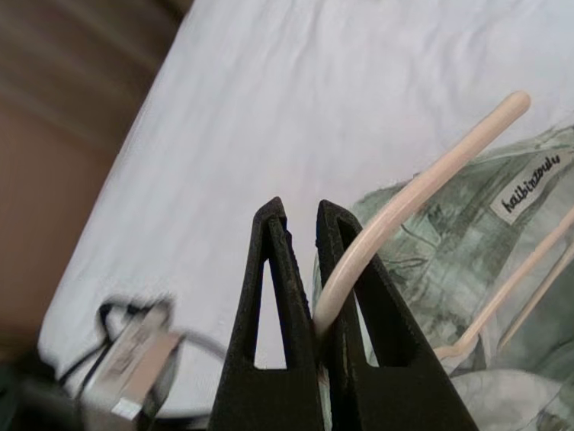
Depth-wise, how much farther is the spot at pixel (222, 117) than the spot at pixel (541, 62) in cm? 27.2
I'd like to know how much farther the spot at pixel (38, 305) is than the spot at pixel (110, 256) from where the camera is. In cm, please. 71.3
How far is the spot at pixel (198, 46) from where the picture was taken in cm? 93.7
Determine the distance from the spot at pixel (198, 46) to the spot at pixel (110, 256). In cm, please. 42.9
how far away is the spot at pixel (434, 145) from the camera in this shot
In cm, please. 60.7
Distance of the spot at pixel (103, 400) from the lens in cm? 20.8
